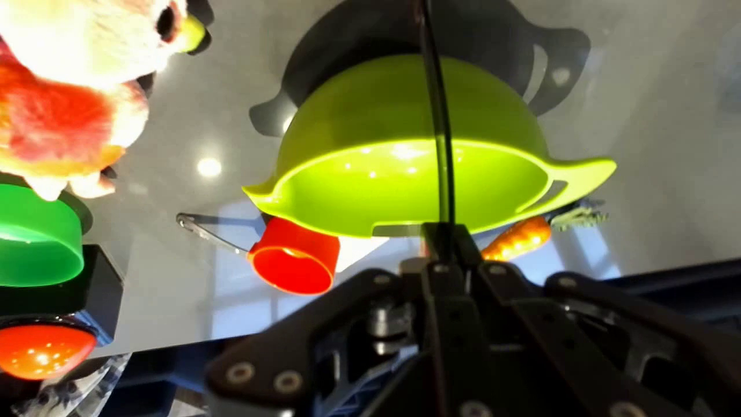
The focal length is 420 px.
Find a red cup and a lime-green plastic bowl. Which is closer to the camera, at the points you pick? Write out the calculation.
Red cup: pixel (299, 268), depth ≈ 49.0 cm
Lime-green plastic bowl: pixel (39, 223), depth ≈ 34.8 cm
Compare the depths: 34.8 < 49.0
Closer: lime-green plastic bowl
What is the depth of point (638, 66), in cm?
34.6
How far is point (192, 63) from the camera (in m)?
0.286
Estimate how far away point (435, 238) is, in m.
0.152
